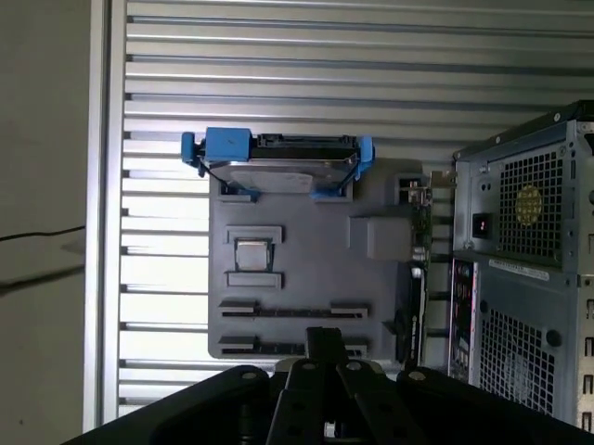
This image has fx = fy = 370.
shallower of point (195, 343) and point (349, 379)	point (349, 379)
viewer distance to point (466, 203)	37.0 centimetres
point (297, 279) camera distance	37.3 centimetres
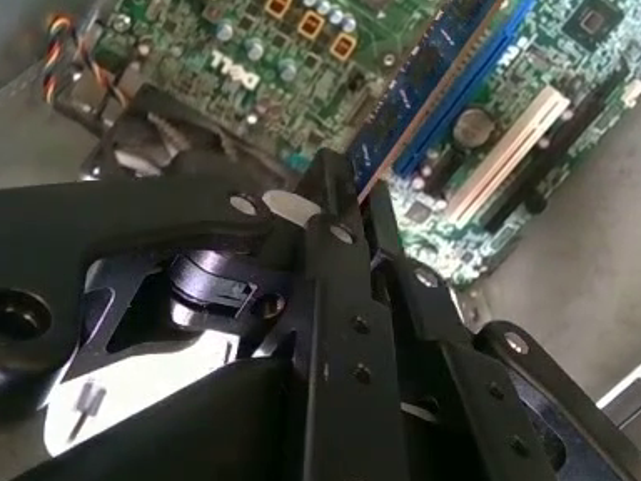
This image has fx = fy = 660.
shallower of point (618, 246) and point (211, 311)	point (211, 311)
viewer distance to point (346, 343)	8.8 centimetres
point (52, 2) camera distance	23.5 centimetres
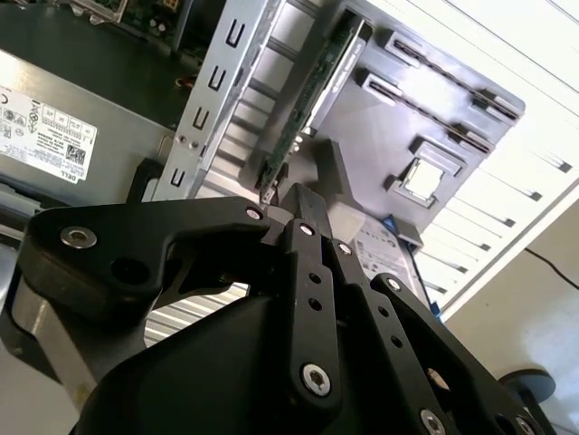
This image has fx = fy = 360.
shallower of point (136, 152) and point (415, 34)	point (136, 152)
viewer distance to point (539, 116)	34.9 centimetres
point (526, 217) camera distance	41.0 centimetres
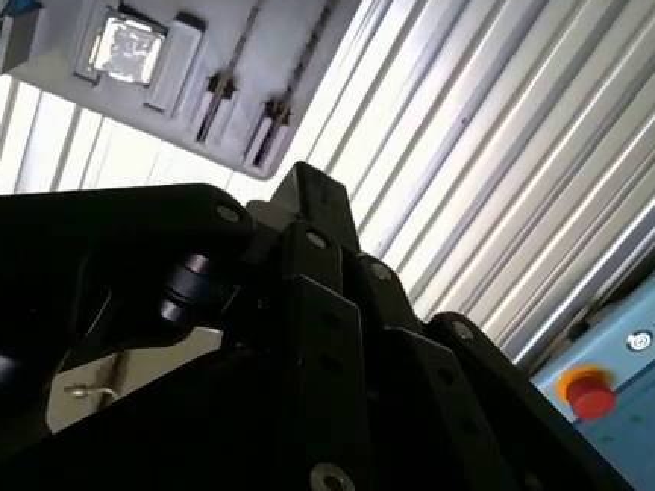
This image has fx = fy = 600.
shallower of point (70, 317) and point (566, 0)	point (70, 317)
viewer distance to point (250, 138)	35.6 centimetres
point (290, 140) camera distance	36.0 centimetres
